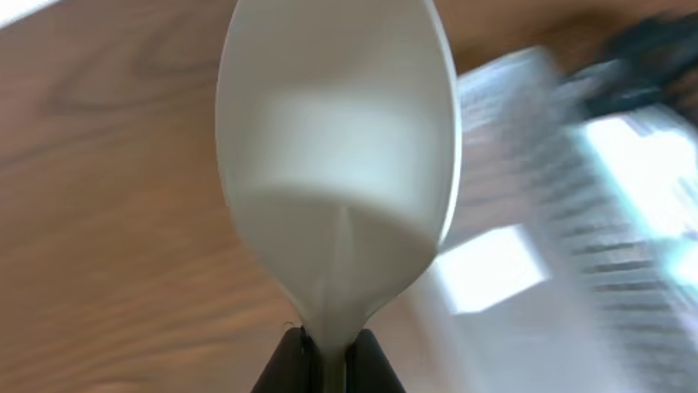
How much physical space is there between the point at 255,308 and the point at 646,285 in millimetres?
280

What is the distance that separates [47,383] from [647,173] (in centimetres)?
47.7

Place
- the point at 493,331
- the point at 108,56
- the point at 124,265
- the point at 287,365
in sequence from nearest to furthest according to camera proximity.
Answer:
1. the point at 287,365
2. the point at 493,331
3. the point at 124,265
4. the point at 108,56

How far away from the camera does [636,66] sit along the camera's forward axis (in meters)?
0.328

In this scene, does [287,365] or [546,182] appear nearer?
[287,365]

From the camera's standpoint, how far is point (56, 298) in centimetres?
35.5

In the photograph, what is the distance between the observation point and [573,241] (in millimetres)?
343

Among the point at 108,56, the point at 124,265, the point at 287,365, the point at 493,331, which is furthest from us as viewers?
the point at 108,56

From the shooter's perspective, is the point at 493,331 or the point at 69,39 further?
the point at 69,39

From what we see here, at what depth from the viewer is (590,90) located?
0.355 metres

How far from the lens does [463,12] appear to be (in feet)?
1.272

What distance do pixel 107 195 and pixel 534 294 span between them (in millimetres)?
341

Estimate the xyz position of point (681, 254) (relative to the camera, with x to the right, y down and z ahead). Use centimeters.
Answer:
(23.3, 4.0, 33.6)

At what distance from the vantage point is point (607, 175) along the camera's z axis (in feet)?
1.139

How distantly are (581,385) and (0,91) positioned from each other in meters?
0.527

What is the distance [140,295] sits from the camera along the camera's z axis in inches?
13.91

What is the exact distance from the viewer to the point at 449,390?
331mm

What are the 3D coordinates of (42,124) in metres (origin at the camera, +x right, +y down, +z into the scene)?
(-0.268, -0.063, 0.386)

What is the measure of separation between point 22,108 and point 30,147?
0.125ft

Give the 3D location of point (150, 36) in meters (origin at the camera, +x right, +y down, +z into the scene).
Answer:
(-0.176, -0.142, 0.397)

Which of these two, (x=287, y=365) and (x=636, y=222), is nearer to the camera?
(x=287, y=365)

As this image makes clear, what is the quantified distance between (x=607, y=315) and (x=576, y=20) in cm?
23.2

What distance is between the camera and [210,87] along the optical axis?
15.14 inches
